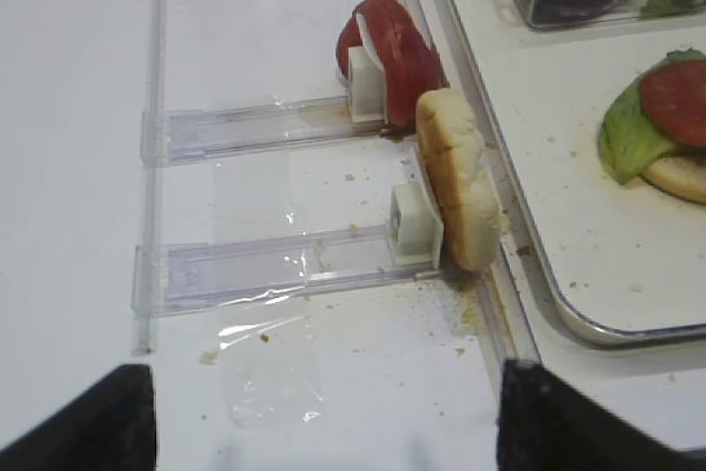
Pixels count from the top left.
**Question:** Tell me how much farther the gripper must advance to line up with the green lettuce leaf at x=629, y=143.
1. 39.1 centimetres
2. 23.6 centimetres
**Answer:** 2

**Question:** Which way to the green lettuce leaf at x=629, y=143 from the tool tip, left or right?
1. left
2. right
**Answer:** 2

